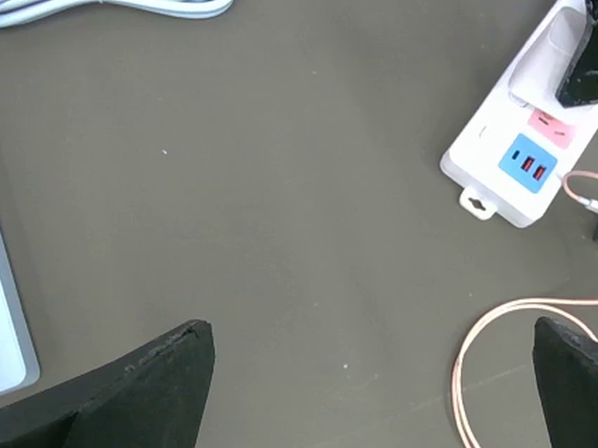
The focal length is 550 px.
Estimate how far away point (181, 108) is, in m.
0.38
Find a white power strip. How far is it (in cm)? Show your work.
Pixel: (522, 140)
Edge pixels: (500, 79), (587, 143)
Size in the image = √((587 − 500)² + (143 − 79)²) = 108 px
Physical size ≈ 7.8 cm
Distance from the camera = focal length × physical size / size in the image = 550 × 7.8 / 108 = 39.7 cm
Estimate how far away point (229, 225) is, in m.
0.37
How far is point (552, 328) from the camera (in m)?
0.13
